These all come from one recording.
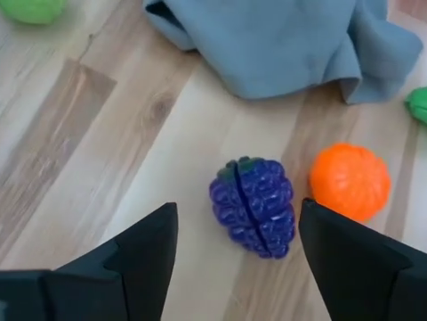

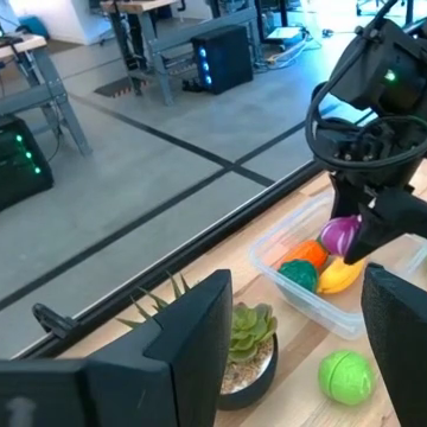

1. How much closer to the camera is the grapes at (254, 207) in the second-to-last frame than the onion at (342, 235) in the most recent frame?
10.5 inches
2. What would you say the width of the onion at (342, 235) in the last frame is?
about 1.3 inches
